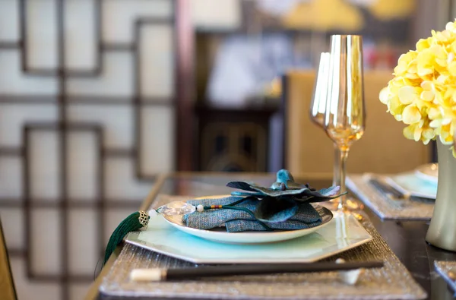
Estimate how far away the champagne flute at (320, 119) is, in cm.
106.4
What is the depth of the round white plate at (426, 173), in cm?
129.3
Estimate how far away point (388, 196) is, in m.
1.11
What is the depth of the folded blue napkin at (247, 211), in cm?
79.0
